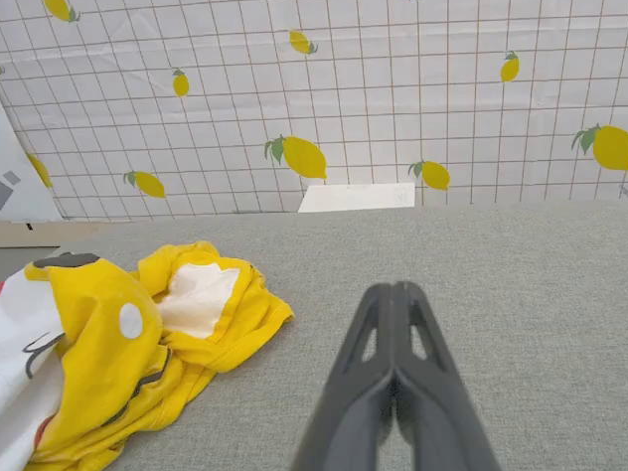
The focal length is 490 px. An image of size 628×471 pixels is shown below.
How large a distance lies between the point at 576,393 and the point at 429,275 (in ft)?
0.43

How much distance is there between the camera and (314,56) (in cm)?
85.8

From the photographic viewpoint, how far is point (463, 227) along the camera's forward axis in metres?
0.41

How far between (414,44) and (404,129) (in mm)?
149

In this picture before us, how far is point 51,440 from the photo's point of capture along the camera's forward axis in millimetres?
235

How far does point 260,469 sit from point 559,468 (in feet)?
0.48

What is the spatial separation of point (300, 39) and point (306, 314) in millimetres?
647

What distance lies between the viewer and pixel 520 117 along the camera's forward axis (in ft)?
2.78

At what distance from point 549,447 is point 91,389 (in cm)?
22.2

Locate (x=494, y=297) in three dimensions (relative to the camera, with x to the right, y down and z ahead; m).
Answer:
(0.121, 0.042, 0.313)

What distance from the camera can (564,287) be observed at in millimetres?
311

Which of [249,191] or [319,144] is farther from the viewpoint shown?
[249,191]

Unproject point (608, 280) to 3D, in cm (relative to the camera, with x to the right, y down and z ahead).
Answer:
(20.4, 3.1, 31.1)

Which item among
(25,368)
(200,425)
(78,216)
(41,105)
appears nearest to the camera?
(25,368)

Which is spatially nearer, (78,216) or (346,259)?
(346,259)

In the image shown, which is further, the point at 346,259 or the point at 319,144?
the point at 319,144

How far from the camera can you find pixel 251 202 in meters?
1.04

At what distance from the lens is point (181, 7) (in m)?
0.85

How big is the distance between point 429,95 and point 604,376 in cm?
69.6

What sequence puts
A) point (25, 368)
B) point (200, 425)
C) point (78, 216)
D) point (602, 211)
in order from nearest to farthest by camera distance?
1. point (25, 368)
2. point (200, 425)
3. point (602, 211)
4. point (78, 216)

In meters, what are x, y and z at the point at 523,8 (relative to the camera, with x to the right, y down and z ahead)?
(0.335, -0.367, 0.758)

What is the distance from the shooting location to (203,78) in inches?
36.02

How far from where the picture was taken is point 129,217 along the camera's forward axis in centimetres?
110.5
